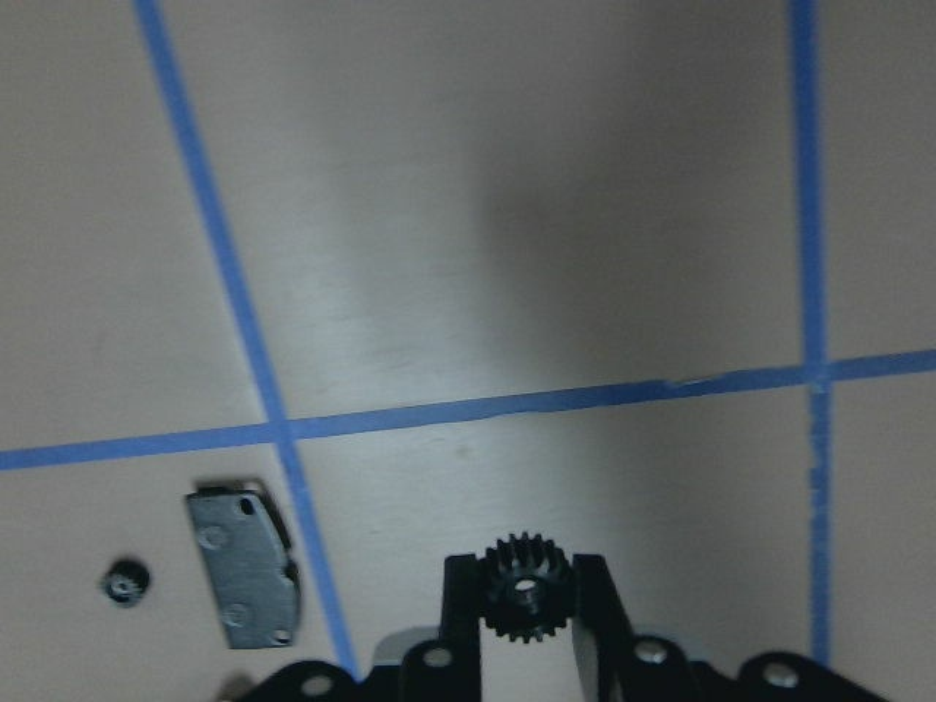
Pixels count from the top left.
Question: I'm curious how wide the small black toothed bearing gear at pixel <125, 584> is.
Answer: 0.9 in

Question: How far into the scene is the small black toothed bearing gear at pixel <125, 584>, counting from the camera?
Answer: 13.3 in

